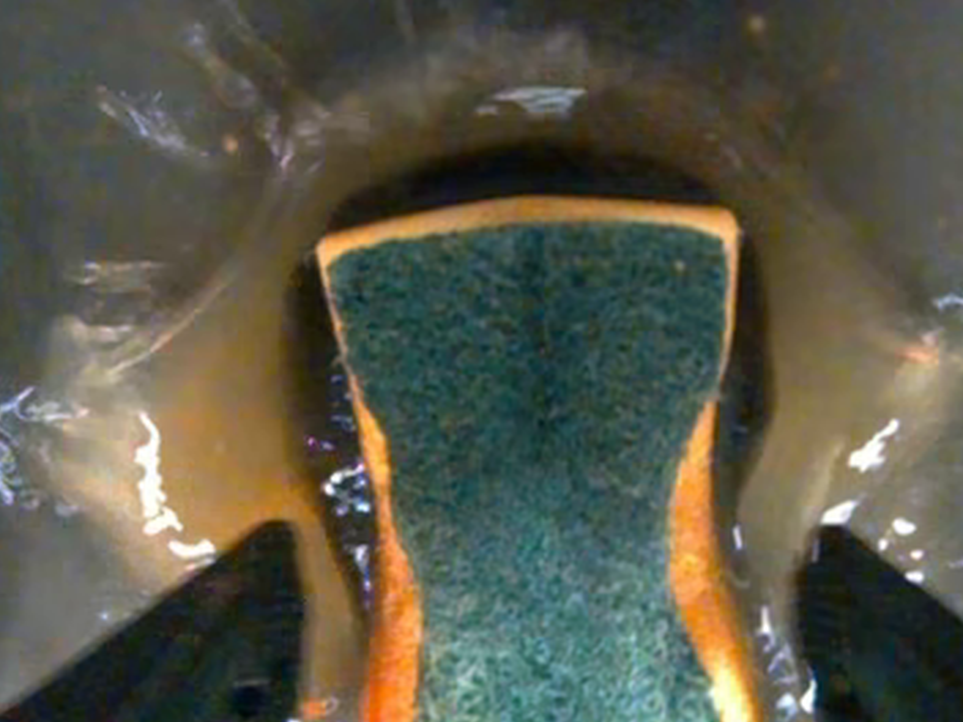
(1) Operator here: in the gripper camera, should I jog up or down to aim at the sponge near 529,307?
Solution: up
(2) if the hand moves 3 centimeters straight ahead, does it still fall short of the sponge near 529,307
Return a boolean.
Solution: false
